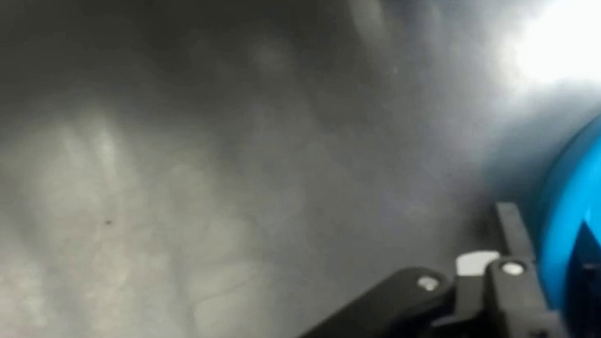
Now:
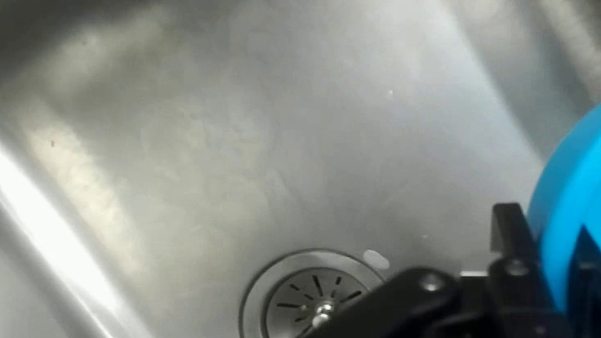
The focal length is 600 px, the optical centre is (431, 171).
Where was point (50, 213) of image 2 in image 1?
out of view
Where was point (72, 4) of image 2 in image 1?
[99, 28]
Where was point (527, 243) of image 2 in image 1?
on the gripper
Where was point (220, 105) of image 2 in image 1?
hidden
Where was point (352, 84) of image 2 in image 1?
out of view
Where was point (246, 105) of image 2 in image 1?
hidden
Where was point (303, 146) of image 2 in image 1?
out of view
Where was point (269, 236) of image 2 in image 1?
out of view
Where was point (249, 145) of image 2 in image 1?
out of view
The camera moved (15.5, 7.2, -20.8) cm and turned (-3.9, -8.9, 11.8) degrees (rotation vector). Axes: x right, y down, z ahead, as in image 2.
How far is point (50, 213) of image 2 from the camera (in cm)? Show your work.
Match in image 1: out of view, so can't triangulate
Estimated depth: about 40.1 cm
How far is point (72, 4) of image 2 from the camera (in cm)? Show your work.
Match in image 1: (99, 28)
Lens distortion: small
With the camera's turn undone = (99, 28) rotated by (3.9, 8.9, -11.8) degrees = (183, 55)
Parallax in x = 183 - 72 = 111 px
Pixels from centre = 183 - 431 = -248 px
Depth = (focal length * move right - pixels from centre * move ahead) / parallax = (600 * 15.5 - (-248) * (-20.8)) / 111 = (9300 - 5158.4) / 111 = 4141.6 / 111 = 37.3 cm
